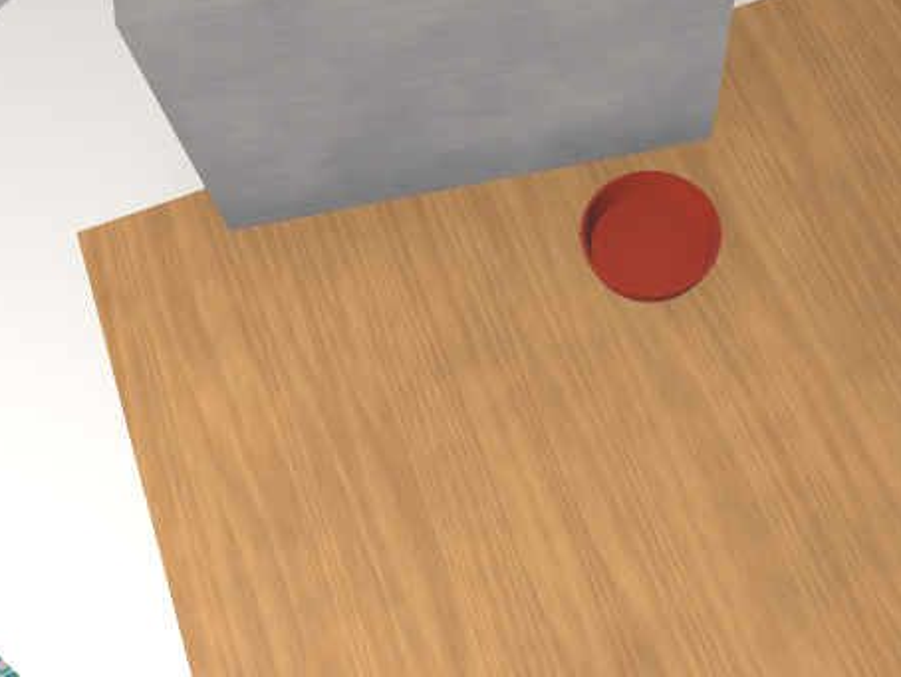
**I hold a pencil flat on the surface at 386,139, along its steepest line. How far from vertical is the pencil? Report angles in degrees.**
0 degrees.

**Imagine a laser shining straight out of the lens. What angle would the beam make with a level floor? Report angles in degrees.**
66 degrees.

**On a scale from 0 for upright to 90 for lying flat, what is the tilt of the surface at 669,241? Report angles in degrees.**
90 degrees.

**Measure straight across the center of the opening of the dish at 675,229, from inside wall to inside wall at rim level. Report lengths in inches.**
2 in.

